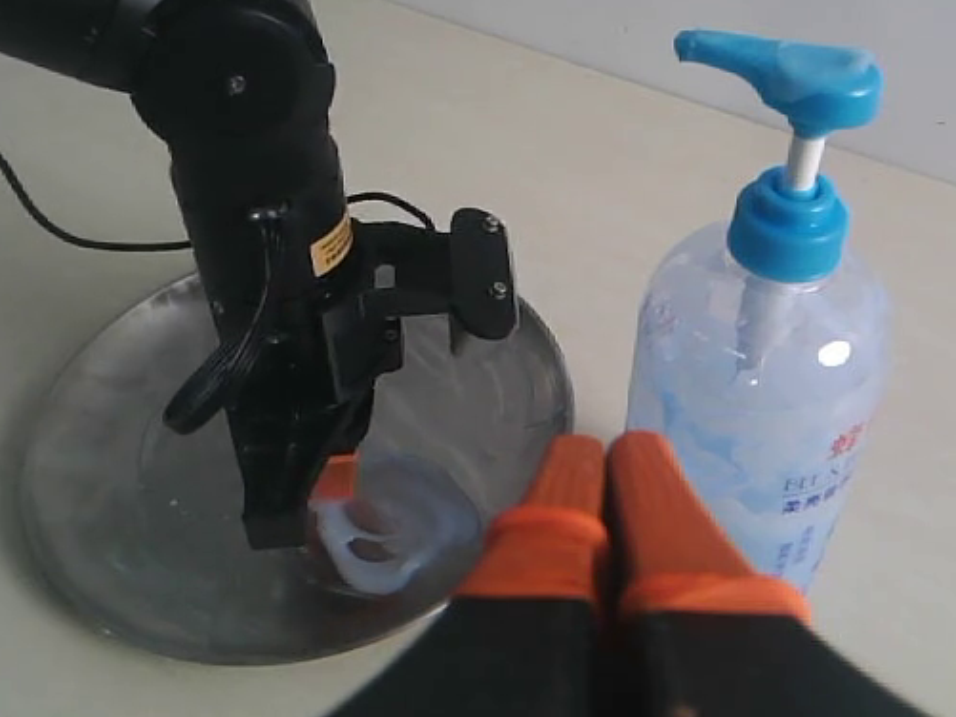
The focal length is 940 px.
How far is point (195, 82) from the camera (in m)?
0.28
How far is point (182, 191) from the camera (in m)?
0.32
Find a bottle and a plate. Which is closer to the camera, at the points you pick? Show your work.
Bottle: at (760, 378), depth ~ 29.8 cm
Plate: at (121, 492), depth ~ 44.6 cm
Depths: 29.8 < 44.6
Closer to the camera: bottle
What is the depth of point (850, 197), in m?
0.67
